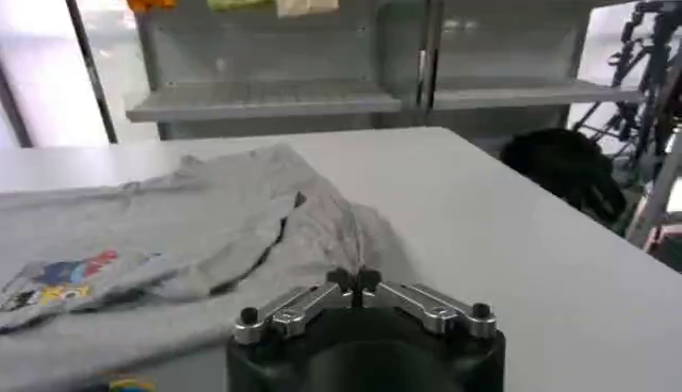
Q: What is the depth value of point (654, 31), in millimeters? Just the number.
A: 1523
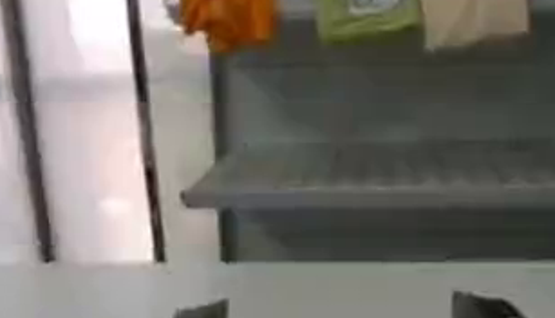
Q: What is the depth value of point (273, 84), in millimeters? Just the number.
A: 1544
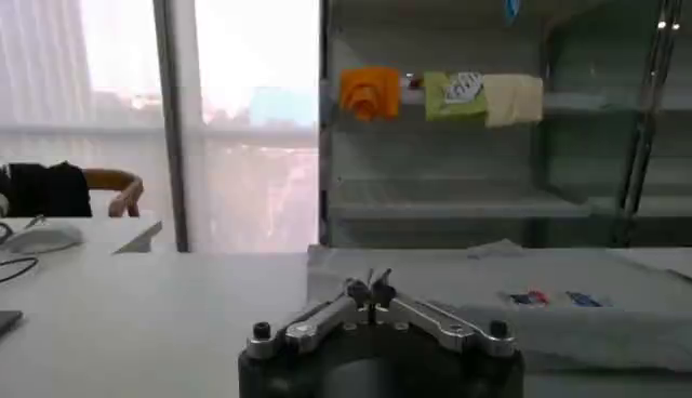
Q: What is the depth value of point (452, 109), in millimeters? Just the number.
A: 1093
